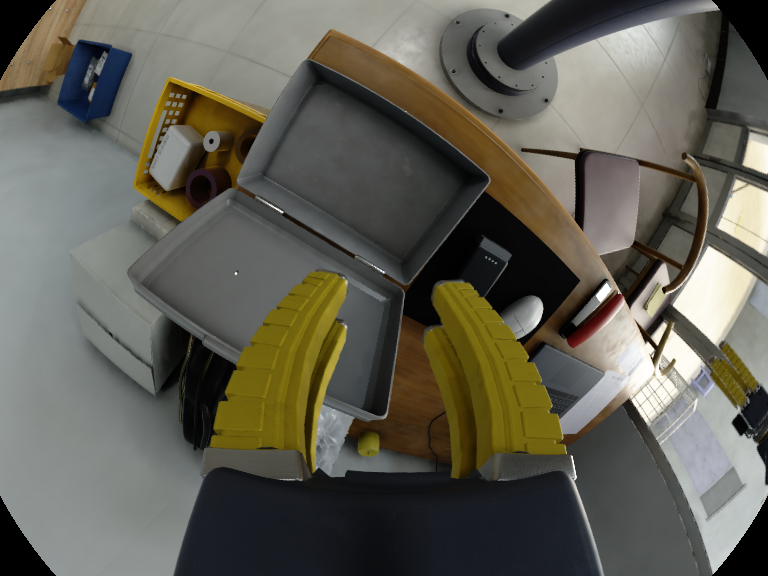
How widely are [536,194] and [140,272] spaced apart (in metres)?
0.471

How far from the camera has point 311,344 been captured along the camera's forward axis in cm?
8.9

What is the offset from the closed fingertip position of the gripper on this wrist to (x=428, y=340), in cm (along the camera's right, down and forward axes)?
(2.3, 1.5, 0.1)

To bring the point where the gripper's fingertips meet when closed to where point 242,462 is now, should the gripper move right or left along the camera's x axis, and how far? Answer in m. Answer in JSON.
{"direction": "left", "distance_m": 0.034}

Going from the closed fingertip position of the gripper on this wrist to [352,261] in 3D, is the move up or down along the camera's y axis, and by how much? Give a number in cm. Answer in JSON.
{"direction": "up", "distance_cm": 4.6}

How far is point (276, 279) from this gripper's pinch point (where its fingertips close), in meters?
0.160

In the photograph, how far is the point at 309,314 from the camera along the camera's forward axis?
0.102 metres

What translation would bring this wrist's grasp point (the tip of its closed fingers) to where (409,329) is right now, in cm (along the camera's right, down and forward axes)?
(4.0, 5.3, 28.0)

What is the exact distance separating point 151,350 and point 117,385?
0.676 feet

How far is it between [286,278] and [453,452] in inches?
9.11

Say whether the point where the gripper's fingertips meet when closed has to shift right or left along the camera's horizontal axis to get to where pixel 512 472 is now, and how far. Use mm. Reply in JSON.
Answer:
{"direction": "right", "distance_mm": 28}

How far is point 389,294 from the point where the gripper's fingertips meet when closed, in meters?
0.186

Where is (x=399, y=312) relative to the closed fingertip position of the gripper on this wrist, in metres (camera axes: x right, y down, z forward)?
(0.016, 0.013, 0.154)

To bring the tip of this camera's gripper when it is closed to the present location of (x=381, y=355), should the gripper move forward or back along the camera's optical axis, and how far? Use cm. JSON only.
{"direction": "forward", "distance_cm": 12.6}

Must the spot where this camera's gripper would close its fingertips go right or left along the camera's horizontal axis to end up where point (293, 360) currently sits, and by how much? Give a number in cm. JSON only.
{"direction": "left", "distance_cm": 3.1}

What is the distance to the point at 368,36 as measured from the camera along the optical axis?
70.9cm

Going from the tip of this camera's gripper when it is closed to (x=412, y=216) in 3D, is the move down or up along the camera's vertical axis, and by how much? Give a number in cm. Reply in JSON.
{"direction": "up", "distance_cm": 10.8}

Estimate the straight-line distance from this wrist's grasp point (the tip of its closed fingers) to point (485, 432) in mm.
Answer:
90

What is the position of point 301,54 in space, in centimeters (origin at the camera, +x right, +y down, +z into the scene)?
(-33.7, -95.3, 73.7)

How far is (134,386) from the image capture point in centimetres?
34.5
